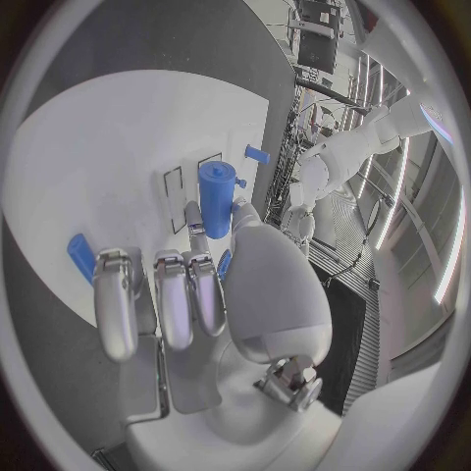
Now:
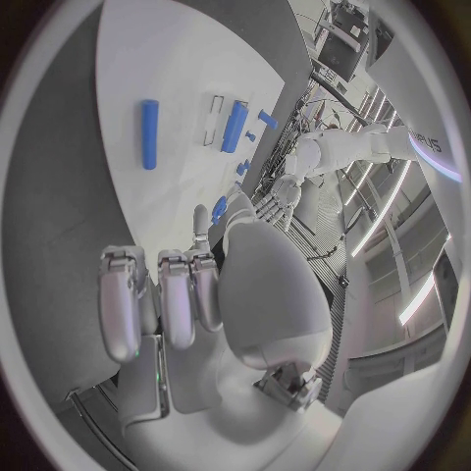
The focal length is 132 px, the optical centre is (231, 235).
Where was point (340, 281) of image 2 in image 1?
[371, 285]
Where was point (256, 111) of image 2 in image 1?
[241, 149]
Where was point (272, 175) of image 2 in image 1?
[278, 198]
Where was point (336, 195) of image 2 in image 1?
[347, 191]
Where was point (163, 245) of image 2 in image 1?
hidden
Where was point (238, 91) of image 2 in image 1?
[209, 142]
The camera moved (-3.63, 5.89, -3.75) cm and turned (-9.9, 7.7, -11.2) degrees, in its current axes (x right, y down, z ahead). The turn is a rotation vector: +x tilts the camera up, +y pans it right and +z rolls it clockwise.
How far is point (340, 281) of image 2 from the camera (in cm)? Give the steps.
Match in image 1: (371, 285)
Lens distortion: too large to triangulate
Estimated depth: about 97.4 cm
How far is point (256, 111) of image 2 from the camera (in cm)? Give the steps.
Match in image 1: (241, 149)
Lens distortion: too large to triangulate
Estimated depth: about 22.5 cm
